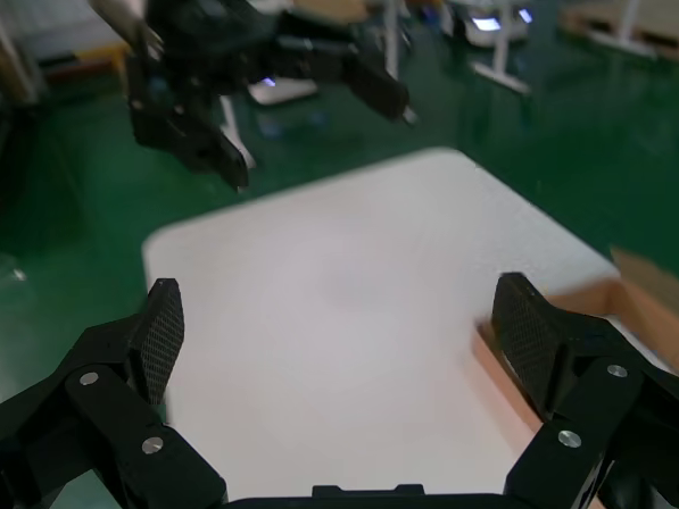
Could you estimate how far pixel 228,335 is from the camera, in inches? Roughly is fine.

Maybe 24 inches.

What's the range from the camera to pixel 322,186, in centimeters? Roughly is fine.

It's 86 centimeters away.

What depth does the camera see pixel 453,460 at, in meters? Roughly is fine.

It's 0.47 meters away.

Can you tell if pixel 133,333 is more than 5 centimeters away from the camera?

Yes.

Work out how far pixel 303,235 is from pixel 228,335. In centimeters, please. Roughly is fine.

It's about 21 centimeters.

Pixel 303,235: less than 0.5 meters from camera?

No.

